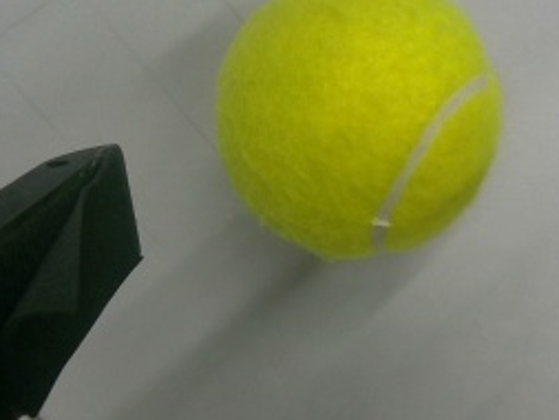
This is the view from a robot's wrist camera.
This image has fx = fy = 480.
I'd like to know the distance between point [339, 147] and point [436, 396]. Give it in mm. Just the number.
106
How long would a straight line from point [144, 1] to point [193, 80] be (mm)? Just the number.
26
From where the camera is, is point [76, 253] the more distant one compared to point [436, 396]? (Y/N)
N.
Distance of point [124, 235] relative to point [524, 308] (mm)? Just the number.
130
What distance separates point [339, 147] from the camera (mm)? Just the number.
88
Guess how far point [124, 235] is from the lens. Give it in mm. Just the number.
91
How far into the scene is point [193, 80], counting from the camera (mm)? Just the number.
145
What depth would a depth sensor at the camera report for point [524, 308] (mm)? Just the number.
153
